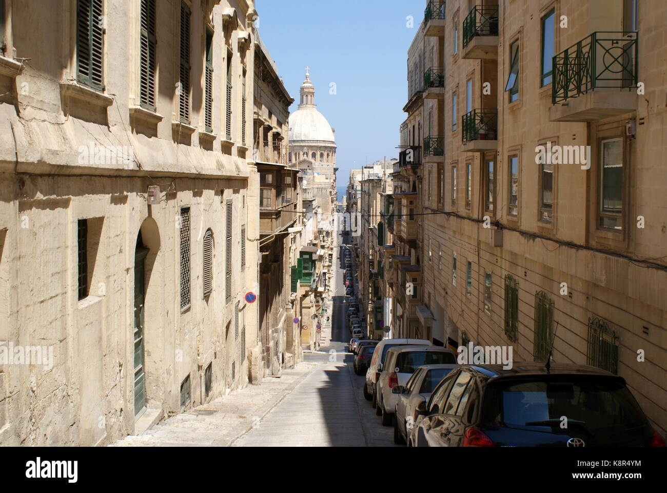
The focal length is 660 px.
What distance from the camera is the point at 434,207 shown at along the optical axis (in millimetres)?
27609

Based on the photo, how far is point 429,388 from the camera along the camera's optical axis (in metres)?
10.3

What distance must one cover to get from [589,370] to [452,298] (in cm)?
1721

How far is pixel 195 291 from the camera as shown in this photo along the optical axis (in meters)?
13.9

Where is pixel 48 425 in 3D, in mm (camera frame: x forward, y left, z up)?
(6840, 2959, -1861)

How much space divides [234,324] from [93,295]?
10.6 metres

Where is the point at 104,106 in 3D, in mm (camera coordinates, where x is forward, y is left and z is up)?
(8586, 2985, 1822)

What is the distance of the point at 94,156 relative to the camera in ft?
25.5

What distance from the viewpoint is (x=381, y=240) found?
2158 inches

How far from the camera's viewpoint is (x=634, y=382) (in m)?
8.42

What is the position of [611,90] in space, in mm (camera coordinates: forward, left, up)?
(8609, -3637, 2041)

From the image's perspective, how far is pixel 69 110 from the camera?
743 centimetres

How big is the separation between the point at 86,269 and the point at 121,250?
0.90 m

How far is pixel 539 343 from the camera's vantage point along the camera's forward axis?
41.8 feet

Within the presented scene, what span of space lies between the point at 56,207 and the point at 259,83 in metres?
21.1

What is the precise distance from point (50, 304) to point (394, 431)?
654cm

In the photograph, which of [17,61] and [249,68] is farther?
[249,68]

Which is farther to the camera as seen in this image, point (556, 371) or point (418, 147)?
point (418, 147)

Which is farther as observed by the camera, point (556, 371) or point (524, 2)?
point (524, 2)

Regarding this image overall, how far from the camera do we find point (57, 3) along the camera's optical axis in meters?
7.10

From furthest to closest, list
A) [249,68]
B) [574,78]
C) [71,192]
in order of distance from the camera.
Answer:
[249,68] > [574,78] > [71,192]

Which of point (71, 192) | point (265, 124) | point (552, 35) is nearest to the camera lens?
point (71, 192)

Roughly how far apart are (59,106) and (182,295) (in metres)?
6.21
